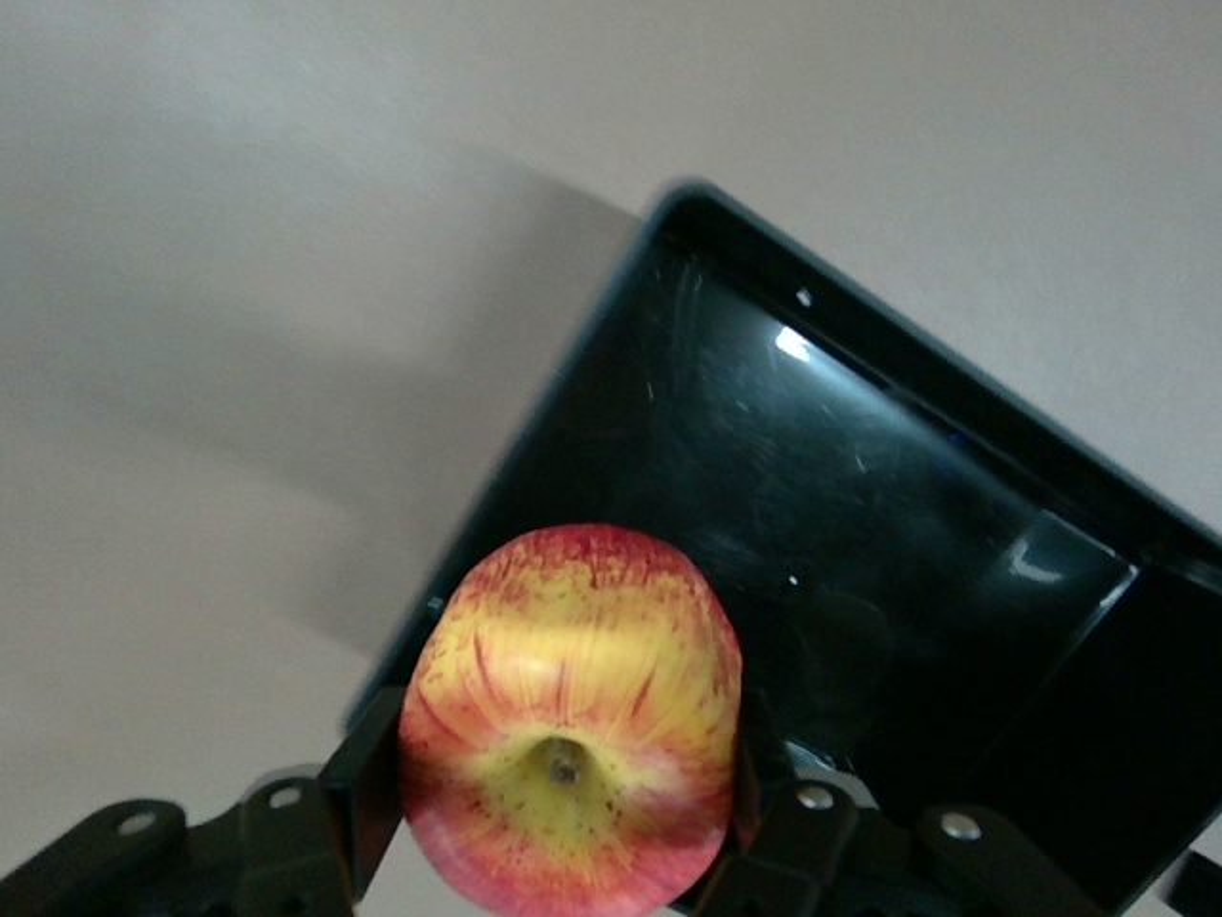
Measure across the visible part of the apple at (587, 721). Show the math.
Actual size: about 6.1 cm
Opposite edges: (400, 721), (737, 721)
Size in pixels = 737 - 400 = 337 px
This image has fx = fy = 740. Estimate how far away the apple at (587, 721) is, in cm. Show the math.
Depth = focal length * actual size / size in pixels = 740 * 6.1 / 337 = 13.4 cm
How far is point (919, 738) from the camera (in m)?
0.40
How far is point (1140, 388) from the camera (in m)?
0.35
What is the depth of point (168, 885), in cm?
10.1
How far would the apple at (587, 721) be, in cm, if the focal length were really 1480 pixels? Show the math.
Depth = focal length * actual size / size in pixels = 1480 * 6.1 / 337 = 26.8 cm
